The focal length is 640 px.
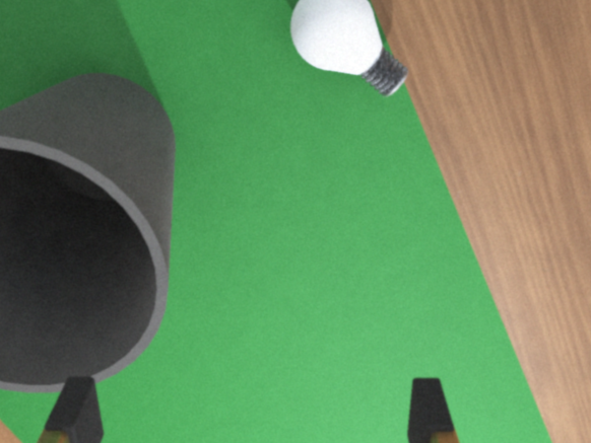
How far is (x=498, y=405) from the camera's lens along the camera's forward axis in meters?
0.335

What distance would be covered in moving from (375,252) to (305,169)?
0.052 m

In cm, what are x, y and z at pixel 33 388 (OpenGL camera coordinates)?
(-7.7, -4.9, -18.8)

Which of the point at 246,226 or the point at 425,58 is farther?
the point at 246,226

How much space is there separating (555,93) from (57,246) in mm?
203

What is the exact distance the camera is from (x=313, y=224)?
28.2 cm

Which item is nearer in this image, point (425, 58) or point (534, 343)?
point (425, 58)

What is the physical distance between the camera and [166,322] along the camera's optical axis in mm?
305

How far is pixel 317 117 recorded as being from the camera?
0.851 ft

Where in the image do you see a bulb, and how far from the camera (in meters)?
(344, 37), 0.216 meters

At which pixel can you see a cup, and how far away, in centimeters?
(67, 233), 24.6 centimeters

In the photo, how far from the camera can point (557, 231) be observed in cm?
28.8

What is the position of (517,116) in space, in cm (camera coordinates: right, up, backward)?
(9.0, 4.3, -26.2)

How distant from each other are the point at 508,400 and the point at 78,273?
227 mm

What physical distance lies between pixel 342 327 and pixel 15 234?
154mm

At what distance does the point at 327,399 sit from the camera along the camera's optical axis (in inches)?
13.00

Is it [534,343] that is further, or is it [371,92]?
[534,343]

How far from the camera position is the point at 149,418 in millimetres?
333

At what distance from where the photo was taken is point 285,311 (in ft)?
0.996
